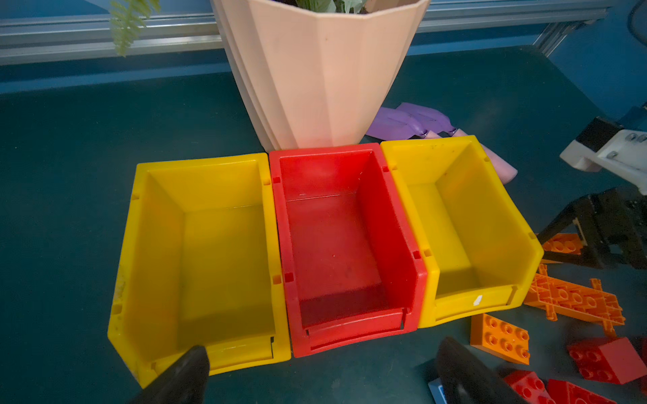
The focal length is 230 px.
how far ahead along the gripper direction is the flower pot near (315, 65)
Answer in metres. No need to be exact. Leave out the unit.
0.14
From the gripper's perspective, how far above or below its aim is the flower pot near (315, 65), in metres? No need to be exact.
up by 0.11
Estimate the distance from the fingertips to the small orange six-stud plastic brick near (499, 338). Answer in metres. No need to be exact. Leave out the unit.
0.24
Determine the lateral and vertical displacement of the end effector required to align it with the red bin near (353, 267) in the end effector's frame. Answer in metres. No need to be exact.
right by 0.04; down by 0.08
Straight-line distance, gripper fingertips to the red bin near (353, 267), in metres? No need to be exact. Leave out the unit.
0.18
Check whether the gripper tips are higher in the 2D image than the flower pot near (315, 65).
no
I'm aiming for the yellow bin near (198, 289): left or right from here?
left
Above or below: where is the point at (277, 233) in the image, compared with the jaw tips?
above
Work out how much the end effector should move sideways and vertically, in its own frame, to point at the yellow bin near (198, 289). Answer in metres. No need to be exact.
left by 0.13; down by 0.08
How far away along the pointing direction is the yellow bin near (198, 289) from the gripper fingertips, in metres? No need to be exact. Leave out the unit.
0.12
